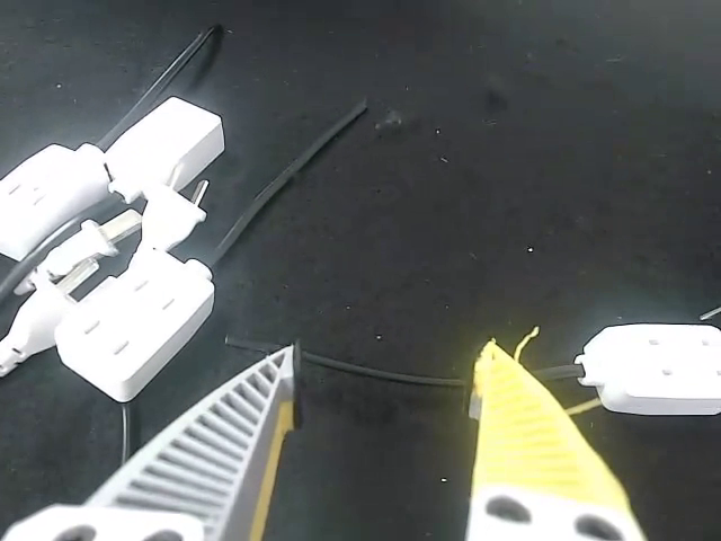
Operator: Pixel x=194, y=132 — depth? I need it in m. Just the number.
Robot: 0.228
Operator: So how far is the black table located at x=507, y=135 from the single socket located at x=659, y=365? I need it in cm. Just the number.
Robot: 13.9
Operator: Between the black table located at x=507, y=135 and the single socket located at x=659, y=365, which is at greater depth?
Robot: black table
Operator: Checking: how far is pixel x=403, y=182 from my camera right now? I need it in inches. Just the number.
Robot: 9.8
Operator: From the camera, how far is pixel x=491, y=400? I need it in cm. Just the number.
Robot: 10.5
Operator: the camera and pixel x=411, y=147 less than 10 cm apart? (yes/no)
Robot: No.
